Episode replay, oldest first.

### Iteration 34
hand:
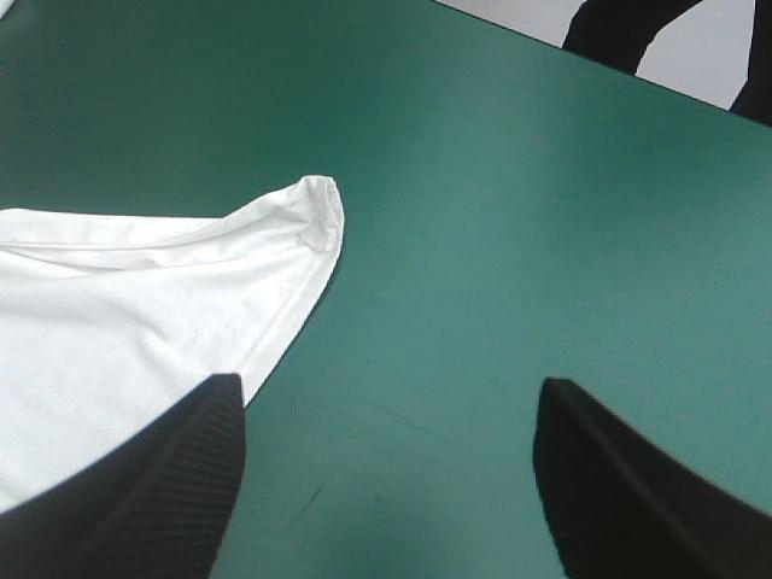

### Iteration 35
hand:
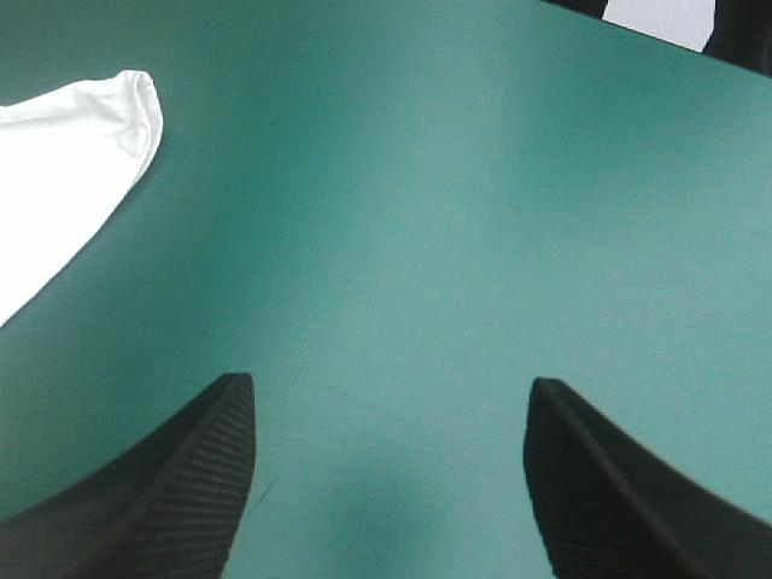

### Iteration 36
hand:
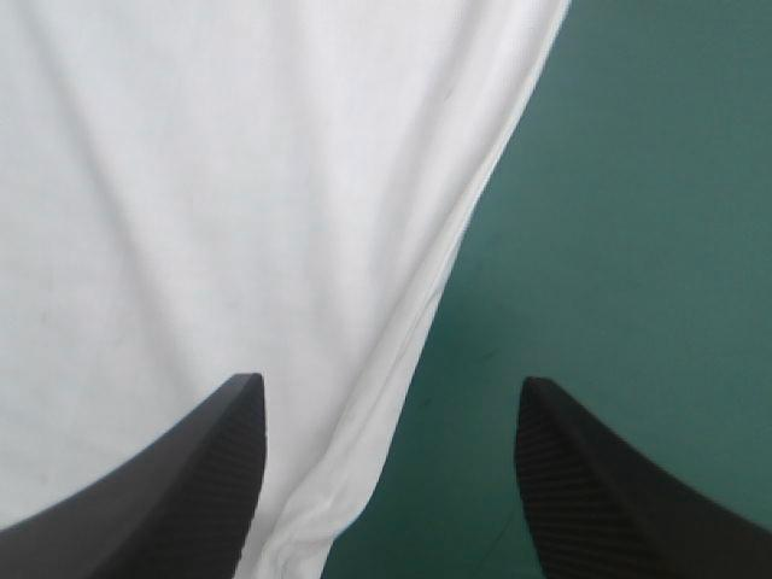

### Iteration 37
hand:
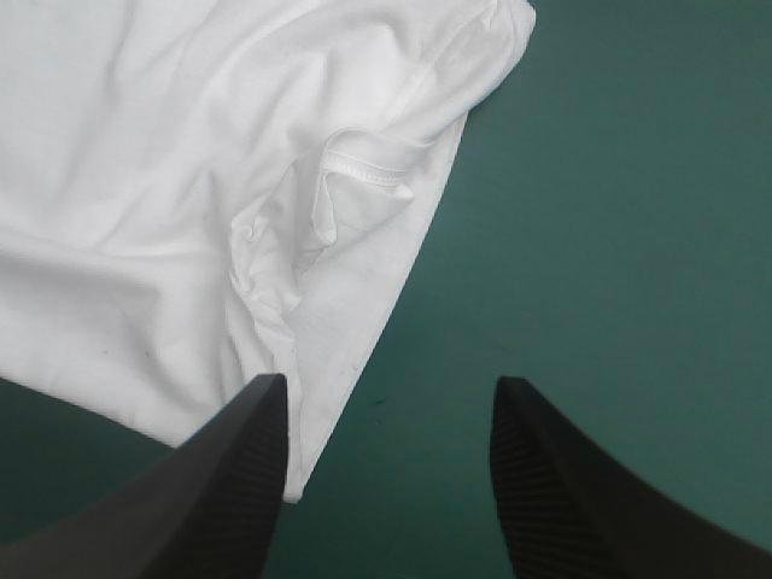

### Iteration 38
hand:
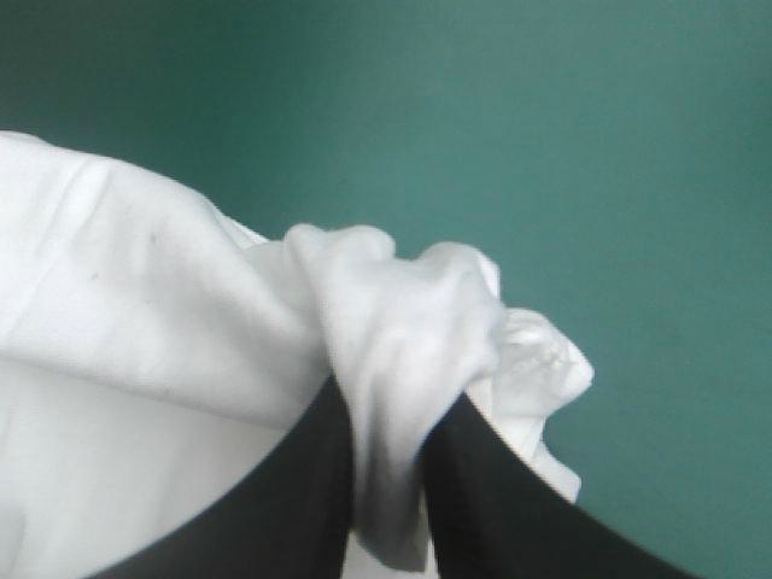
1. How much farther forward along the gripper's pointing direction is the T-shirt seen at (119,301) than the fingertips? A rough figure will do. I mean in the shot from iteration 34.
0.26 metres
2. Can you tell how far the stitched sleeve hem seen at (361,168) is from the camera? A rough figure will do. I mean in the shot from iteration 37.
0.27 metres
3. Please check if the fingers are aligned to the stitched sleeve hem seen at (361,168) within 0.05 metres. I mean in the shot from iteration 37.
Yes
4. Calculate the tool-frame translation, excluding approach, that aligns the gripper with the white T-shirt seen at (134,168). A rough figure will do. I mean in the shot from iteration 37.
0.12 metres left, 0.01 metres up
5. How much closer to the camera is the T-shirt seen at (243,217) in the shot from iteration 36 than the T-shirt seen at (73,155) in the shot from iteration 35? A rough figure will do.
0.15 metres
